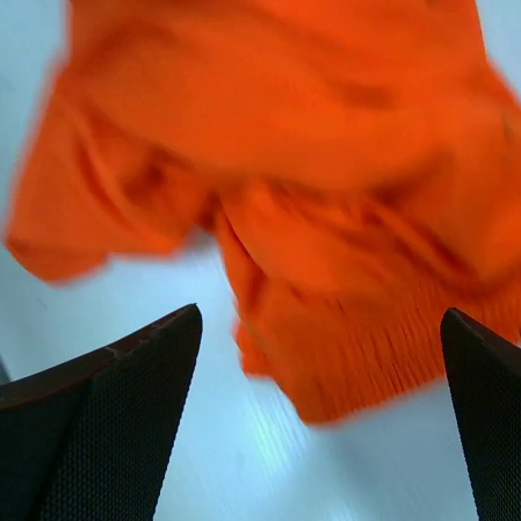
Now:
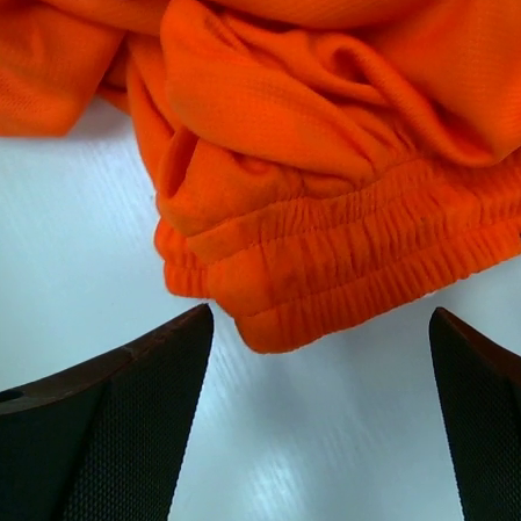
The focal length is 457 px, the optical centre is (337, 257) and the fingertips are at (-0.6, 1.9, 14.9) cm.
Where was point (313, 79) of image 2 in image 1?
[349, 232]
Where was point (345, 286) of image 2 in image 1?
[372, 375]
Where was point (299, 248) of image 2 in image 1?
[340, 350]
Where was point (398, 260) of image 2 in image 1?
[415, 355]
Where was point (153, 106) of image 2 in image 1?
[234, 235]
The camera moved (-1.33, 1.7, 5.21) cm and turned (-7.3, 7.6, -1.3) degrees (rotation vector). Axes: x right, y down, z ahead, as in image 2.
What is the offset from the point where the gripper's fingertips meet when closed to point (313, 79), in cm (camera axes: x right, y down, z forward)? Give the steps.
Match in image 1: (349, 232)
Lens distortion: small
Without the rotation = (349, 232) rotated by (7.3, -7.6, 1.3) degrees = (289, 172)
Disparity in y = 172 - 79 = 93 px
Pixels from centre = 172 - 257 = -85 px
Depth = (focal length * move down - pixels from centre * move ahead) / disparity = (457 * 1.7 - (-85) * 5.21) / 93 = (776.9 - (-442.85)) / 93 = 1219.75 / 93 = 13.1 cm
Right of the camera = (x - centre x) * depth / focal length = (313 - 337) * 13.1 / 457 = -0.7 cm
Down from the camera = (y - centre y) * depth / focal length = (79 - 257) * 13.1 / 457 = -5.1 cm
From the fingertips = (right, down, depth) - fingertips = (-0.7, -5.1, 13.1) - (-0.6, 1.9, 14.9) = (-0.1, -7.0, -1.8) cm
If I closed now, would that point be between the fingertips? no
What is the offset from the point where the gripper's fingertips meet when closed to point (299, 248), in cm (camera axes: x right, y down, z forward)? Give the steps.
Match in image 1: (340, 350)
Lens distortion: small
Without the rotation = (340, 350) rotated by (7.3, -7.6, 1.3) degrees = (278, 290)
Disparity in y = 290 - 248 = 42 px
Pixels from centre = 290 - 257 = 33 px
Depth = (focal length * move down - pixels from centre * move ahead) / disparity = (457 * 1.7 - 33 * 5.21) / 42 = (776.9 - 171.93) / 42 = 604.97 / 42 = 14.4 cm
Right of the camera = (x - centre x) * depth / focal length = (299 - 337) * 14.4 / 457 = -1.2 cm
Down from the camera = (y - centre y) * depth / focal length = (248 - 257) * 14.4 / 457 = -0.3 cm
From the fingertips = (right, down, depth) - fingertips = (-1.2, -0.3, 14.4) - (-0.6, 1.9, 14.9) = (-0.6, -2.2, -0.5) cm
If I closed now, would that point be between the fingertips? no
